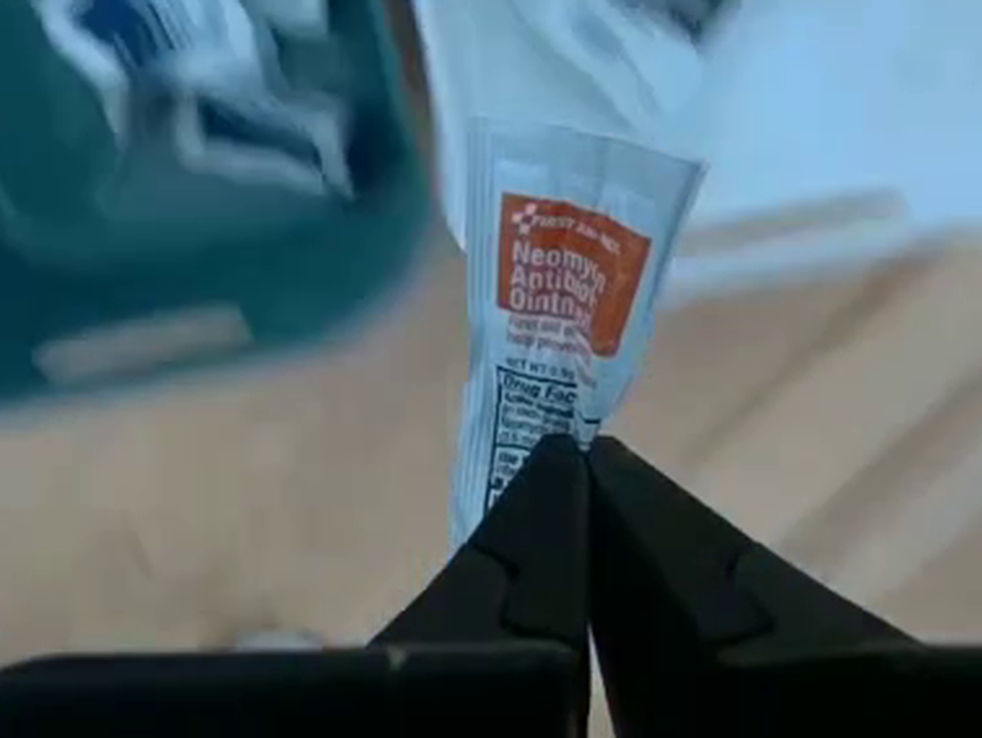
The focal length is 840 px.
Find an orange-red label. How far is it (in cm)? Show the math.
Position in the image: (572, 255)
Opposite edges: (499, 252), (635, 295)
Apparent span = √((635 - 499)² + (295 - 252)²) = 143 px
Actual span ≈ 1.8 cm
Depth = focal length · actual span / apparent span = 840 · 1.8 / 143 = 10.6 cm
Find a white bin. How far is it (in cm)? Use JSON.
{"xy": [931, 102], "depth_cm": 23.3}
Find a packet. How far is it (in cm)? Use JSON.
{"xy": [578, 196], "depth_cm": 10.4}
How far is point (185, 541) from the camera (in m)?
0.273
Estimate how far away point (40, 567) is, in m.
0.274
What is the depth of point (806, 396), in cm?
26.3
